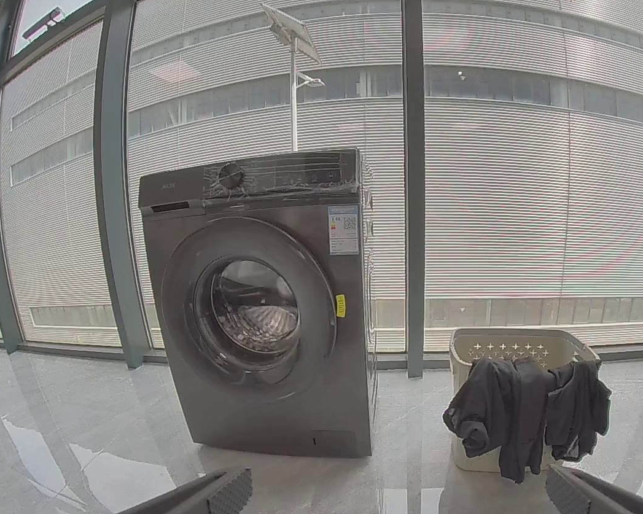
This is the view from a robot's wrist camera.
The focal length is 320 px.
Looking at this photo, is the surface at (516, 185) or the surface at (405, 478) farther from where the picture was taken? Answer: the surface at (516, 185)
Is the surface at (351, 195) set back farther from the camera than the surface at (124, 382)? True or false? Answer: false
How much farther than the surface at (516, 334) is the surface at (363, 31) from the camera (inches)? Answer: 17.6 in
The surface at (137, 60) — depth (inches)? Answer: 60.3 in
